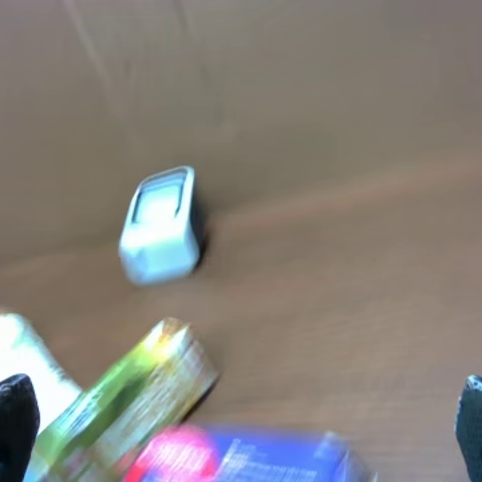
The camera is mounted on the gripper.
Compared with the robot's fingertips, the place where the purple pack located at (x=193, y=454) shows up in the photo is lower.
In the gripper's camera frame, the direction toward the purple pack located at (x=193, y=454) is down.
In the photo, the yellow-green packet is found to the left of the gripper.
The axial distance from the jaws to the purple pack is 0.088m.
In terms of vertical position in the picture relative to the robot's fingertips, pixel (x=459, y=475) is further down.
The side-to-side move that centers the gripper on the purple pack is 0.028m left.
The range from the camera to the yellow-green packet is 0.304m.
